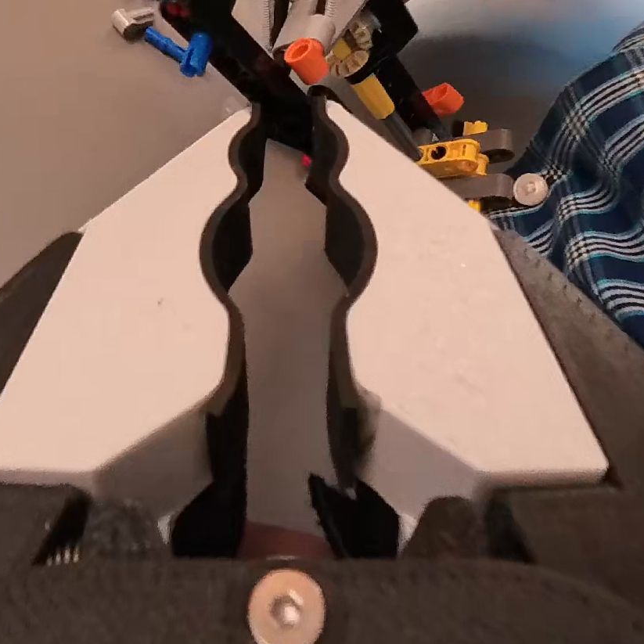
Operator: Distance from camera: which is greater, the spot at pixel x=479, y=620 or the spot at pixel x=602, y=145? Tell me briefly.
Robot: The spot at pixel x=602, y=145.
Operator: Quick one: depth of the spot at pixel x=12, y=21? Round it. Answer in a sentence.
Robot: I'd say 19 cm.
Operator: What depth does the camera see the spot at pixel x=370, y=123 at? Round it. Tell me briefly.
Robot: 17 cm or so.
